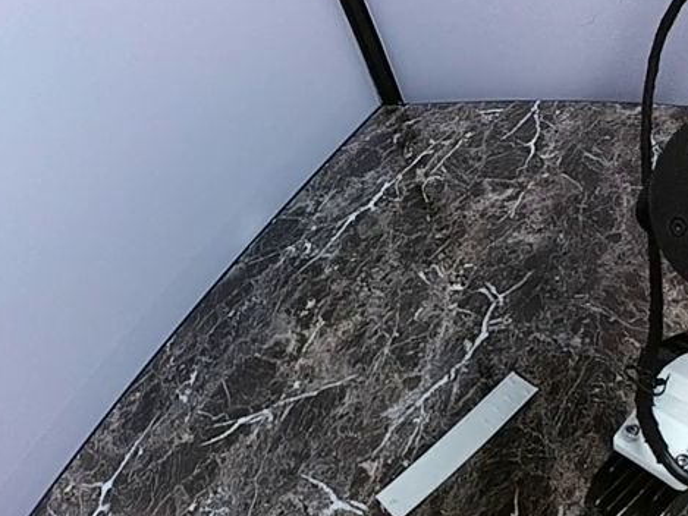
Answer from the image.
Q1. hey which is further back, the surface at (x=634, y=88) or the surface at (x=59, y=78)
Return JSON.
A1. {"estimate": "surface at (x=634, y=88)"}

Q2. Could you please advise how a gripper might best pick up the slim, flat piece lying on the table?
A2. Close the fingers gently across its narrow width, approaching low because it lies nearly flush with the surface.

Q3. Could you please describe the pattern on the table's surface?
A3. It has a marble-like pattern of dark brown and grey with irregular white veins running through it.

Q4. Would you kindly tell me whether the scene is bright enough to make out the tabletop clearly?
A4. Yes, the scene is lit well enough to see the tabletop clearly, though the image looks a little grainy.

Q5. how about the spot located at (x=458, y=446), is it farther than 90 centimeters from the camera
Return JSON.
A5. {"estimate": false}

